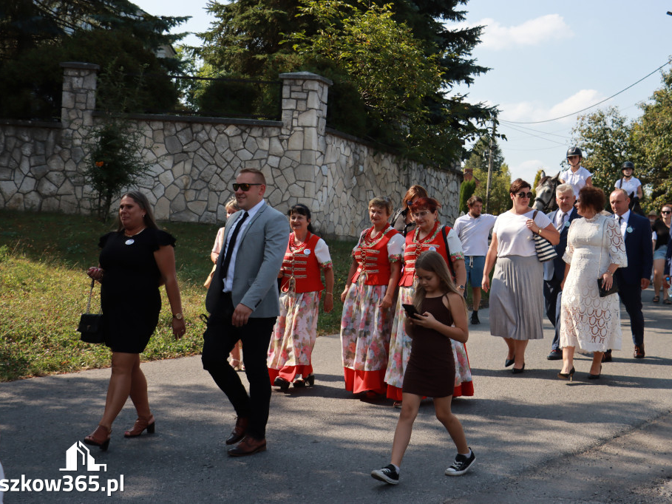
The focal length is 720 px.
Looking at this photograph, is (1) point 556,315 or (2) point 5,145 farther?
(2) point 5,145

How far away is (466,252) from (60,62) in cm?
1067

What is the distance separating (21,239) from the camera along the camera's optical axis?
13.6 metres

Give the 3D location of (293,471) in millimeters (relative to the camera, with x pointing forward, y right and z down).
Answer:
(4666, -275, 1434)

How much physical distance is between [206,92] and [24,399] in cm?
1241

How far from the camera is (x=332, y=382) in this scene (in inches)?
292

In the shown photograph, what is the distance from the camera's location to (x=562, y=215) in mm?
9873

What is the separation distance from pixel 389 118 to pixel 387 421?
14.9 meters

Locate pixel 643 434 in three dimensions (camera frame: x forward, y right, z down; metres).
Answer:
(5.62, 2.42, 1.44)

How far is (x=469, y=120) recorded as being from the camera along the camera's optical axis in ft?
77.7

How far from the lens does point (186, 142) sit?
16.6 metres

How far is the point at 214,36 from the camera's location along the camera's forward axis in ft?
82.2

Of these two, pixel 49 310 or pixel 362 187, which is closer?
pixel 49 310

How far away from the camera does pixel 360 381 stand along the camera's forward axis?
6.71 metres

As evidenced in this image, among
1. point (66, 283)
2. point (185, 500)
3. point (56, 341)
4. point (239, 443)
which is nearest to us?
point (185, 500)

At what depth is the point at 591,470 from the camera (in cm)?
476

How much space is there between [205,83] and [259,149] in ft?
8.49

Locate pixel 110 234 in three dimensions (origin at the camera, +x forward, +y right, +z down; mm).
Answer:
(5303, -1668, -128)

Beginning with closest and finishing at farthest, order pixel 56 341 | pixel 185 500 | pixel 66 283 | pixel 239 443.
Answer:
pixel 185 500 → pixel 239 443 → pixel 56 341 → pixel 66 283

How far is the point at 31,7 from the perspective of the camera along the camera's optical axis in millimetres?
19892

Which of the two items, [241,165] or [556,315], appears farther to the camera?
[241,165]

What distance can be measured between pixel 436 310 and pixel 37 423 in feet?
10.5

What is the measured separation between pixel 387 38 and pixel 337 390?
43.2 ft
